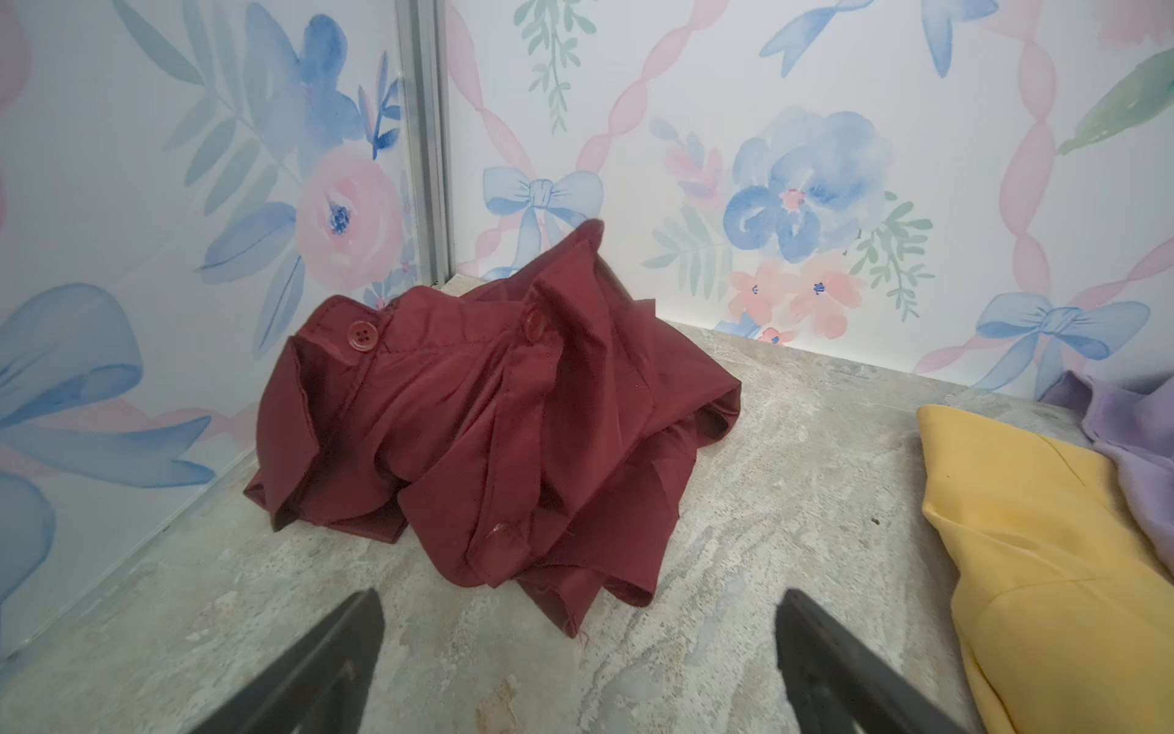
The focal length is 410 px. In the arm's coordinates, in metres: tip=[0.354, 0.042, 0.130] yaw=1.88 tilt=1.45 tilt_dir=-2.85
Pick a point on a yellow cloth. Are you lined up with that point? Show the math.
Yellow cloth: at (1061, 607)
Going straight down, the gripper lands: below the picture
Gap right in the picture ≈ 0.237 m
Gap up in the picture ≈ 0.049 m
Picture right, in the arm's axes = (cos(yaw), sin(yaw)) = (cos(1.88), sin(1.88)) = (-0.304, 0.953)
Picture up, in the arm's axes = (-sin(yaw), cos(yaw)) = (-0.953, -0.304)
Move = gap right · picture right + gap up · picture up = 0.237 · (-0.304, 0.953) + 0.049 · (-0.953, -0.304) = (-0.119, 0.211) m
Goal = tip + move = (0.354, 0.042) + (-0.119, 0.211) = (0.235, 0.253) m
Distance to move = √((-0.119)² + 0.211²) = 0.242 m
Lined up (within 0.02 m)? 0.242 ≥ 0.02, so no
